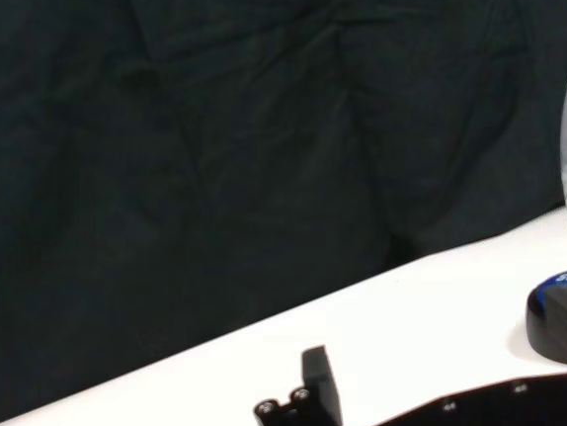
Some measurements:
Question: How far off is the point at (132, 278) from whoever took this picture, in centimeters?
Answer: About 54.8 cm

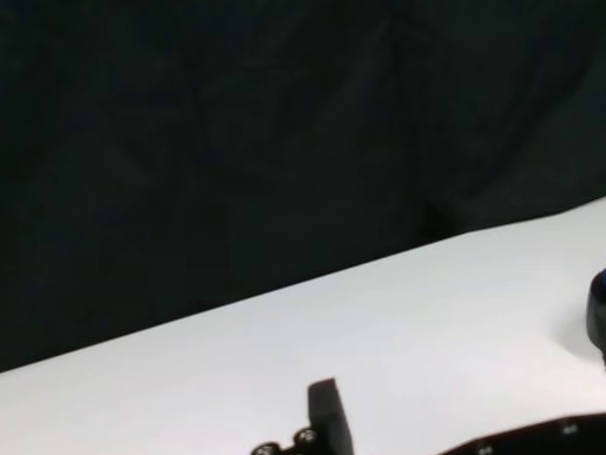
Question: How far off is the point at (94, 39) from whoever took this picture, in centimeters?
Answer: About 49.0 cm

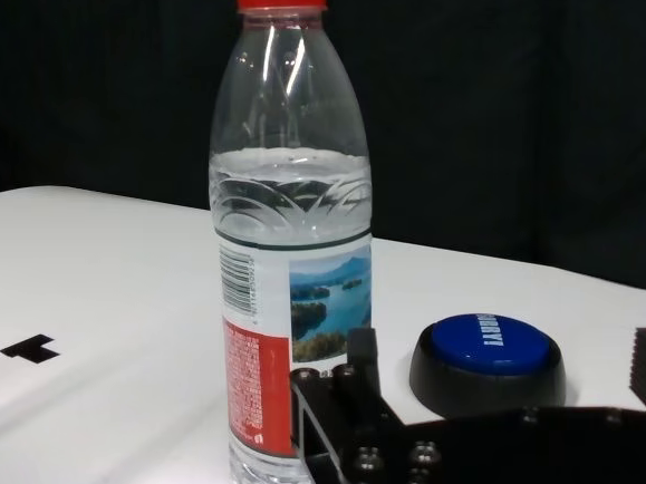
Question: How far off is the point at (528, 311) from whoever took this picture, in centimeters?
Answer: About 50.3 cm

